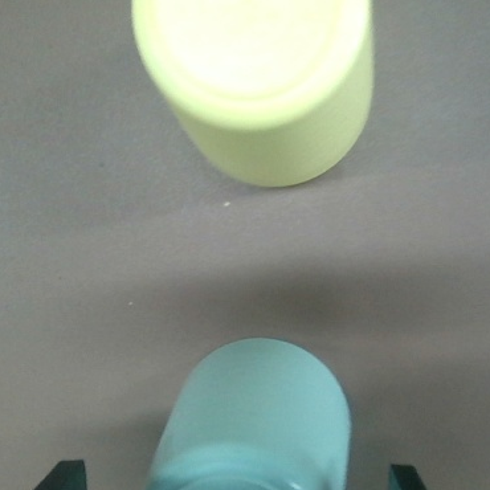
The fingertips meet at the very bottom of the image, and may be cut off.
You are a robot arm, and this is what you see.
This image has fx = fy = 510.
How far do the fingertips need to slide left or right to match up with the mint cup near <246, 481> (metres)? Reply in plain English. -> For the fingers to line up with the mint cup near <246, 481>, the hand should shift 0.003 m to the right.
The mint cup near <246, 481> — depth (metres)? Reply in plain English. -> The mint cup near <246, 481> appears at a camera distance of 0.131 m.
